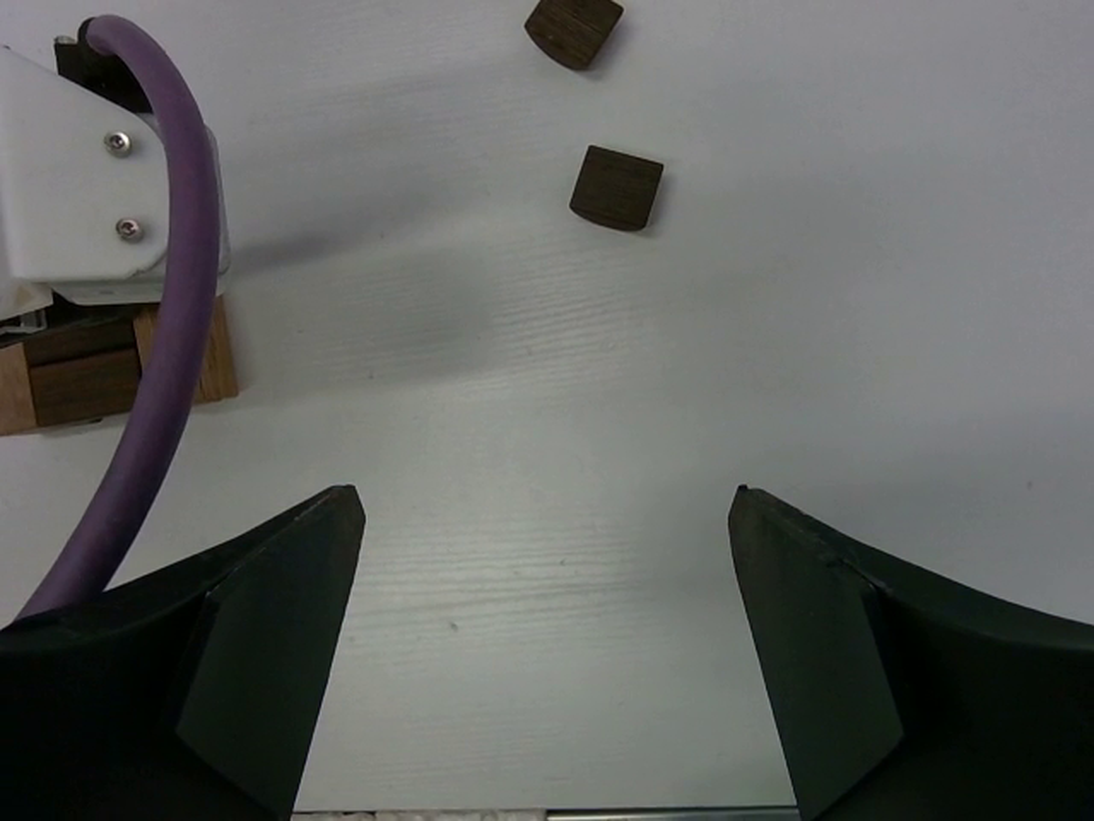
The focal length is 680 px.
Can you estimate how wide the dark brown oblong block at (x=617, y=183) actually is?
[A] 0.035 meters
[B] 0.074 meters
[A]

